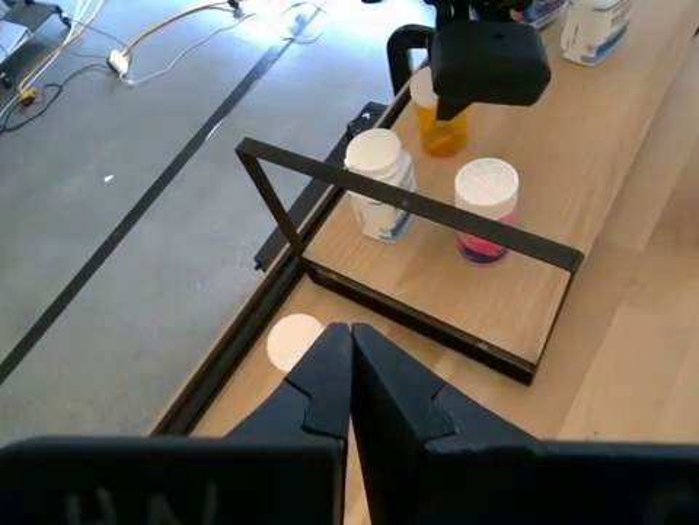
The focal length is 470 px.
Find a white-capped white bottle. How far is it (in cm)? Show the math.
Position in the image: (609, 26)
Edges: (564, 32), (625, 32)
Apparent size = 625 - 564 = 61 px
Actual size ≈ 4.8 cm
Distance = focal length * actual size / apparent size = 470 * 4.8 / 61 = 37.0 cm
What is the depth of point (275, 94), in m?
1.853
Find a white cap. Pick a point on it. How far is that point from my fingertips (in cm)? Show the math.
Where the fingertips would meet: at (350, 349), depth ≈ 11.0 cm
White cap: at (485, 180), depth ≈ 29.3 cm
Forward = object depth - fingertip depth = 29.3 - 11.0 = 18.3 cm
Right of the fingertips ≈ 10.2 cm
Down from the fingertips ≈ -7.3 cm
Distance = sqrt(forward^2 + right^2 + down^2) = sqrt(18.3^2 + 10.2^2 + (-7.3)^2) = 22.2 cm
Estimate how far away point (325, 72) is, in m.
1.834
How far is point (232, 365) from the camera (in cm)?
41.6
